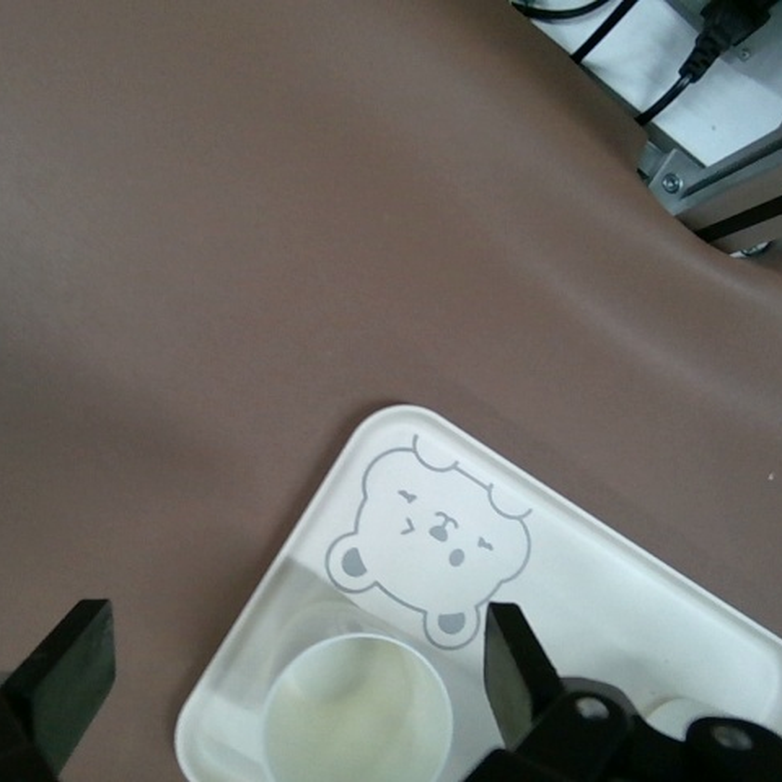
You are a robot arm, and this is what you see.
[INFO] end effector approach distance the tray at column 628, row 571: 18.3 cm
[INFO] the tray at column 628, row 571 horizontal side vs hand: right
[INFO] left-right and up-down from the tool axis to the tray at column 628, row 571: 17.1 cm right; 5.1 cm down
